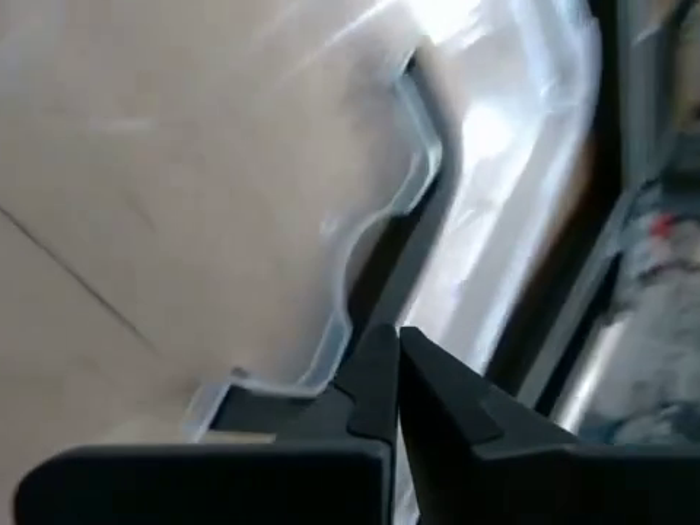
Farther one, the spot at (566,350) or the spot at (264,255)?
the spot at (566,350)
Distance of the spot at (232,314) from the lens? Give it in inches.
4.4in
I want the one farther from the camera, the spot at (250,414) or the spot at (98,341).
the spot at (250,414)
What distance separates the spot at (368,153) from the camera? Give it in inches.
5.3in
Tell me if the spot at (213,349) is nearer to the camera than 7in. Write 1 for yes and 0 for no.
1
